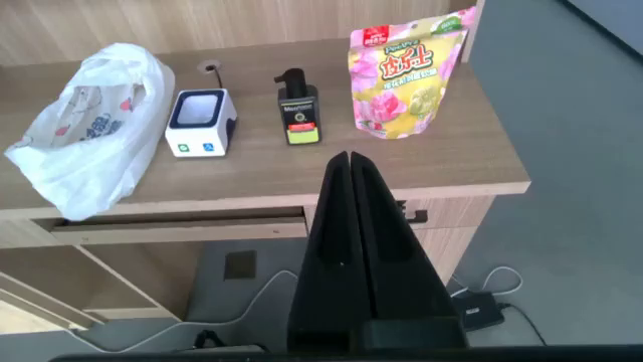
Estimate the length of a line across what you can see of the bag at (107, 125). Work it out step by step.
Physical size ≈ 30.8 cm
Endpoints: (46, 198), (161, 63)
Size in the image = √((161 - 46)² + (198 - 63)²) = 177 px
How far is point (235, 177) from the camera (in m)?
0.56
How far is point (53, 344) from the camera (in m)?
1.06
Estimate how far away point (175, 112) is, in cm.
58.0
